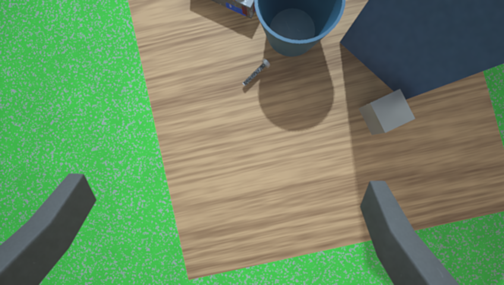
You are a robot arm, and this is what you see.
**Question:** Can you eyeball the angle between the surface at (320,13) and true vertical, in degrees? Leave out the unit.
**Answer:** 10

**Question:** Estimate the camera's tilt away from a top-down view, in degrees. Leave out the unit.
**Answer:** 3

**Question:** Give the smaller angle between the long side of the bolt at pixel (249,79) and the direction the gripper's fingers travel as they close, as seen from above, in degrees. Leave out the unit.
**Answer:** 45

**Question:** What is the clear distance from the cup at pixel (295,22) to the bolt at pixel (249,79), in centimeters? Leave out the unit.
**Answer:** 1.6

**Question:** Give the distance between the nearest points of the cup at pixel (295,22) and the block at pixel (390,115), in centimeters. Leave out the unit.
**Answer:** 8.3

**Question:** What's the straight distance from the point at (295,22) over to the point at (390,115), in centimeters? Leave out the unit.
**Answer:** 15.3

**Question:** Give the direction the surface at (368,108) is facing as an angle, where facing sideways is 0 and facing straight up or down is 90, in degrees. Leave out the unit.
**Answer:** 0

